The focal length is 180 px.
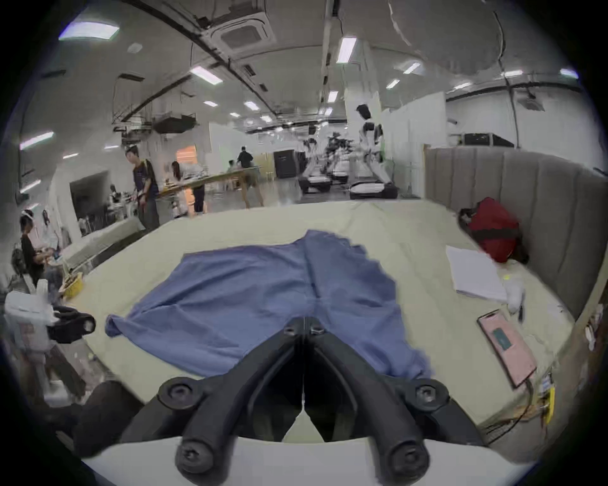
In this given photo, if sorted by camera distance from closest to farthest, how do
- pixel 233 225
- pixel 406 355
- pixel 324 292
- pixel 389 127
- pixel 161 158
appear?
pixel 406 355 → pixel 324 292 → pixel 233 225 → pixel 389 127 → pixel 161 158

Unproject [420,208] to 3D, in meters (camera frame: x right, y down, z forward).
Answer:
(0.598, -0.178, 0.791)

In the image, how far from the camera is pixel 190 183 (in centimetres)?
185.0

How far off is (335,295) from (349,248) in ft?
0.551

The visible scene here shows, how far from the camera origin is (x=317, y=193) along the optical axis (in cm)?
385.9

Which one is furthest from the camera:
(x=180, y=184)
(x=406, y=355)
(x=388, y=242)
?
(x=180, y=184)

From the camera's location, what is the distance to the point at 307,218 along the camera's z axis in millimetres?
836

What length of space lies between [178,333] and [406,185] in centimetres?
374.8

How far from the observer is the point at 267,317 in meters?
0.297

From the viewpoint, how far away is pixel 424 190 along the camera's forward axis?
0.966 m

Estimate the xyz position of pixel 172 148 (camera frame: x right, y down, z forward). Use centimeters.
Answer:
(-577.8, -416.4, 575.2)

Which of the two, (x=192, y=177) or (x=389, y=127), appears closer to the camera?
(x=192, y=177)

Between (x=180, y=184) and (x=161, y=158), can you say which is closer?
(x=180, y=184)

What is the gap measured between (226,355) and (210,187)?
7.914 meters

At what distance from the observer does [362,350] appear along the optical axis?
20.3 cm

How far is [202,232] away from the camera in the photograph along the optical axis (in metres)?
0.829

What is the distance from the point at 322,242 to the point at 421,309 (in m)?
0.299

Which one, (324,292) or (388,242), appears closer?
(324,292)

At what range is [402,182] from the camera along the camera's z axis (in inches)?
123.25

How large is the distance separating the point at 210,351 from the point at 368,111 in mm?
2870

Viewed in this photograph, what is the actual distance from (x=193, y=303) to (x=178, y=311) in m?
0.042

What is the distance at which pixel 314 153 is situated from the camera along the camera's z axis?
348.4 centimetres

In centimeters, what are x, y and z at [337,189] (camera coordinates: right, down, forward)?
(79.0, -127.8, 409.4)
